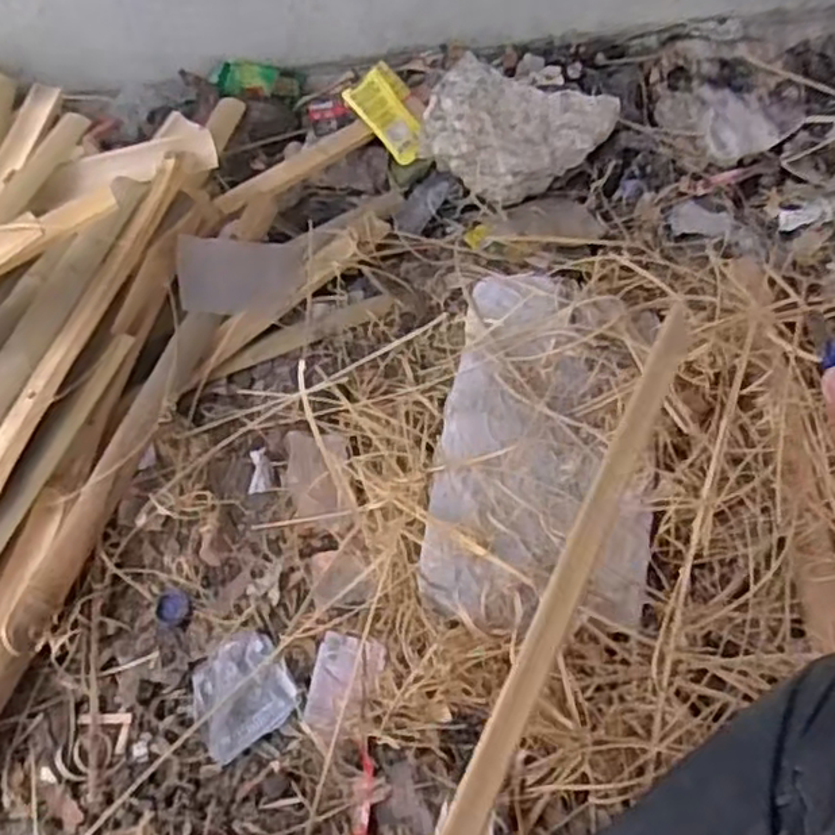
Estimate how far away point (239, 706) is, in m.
0.726
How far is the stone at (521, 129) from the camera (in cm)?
106.3
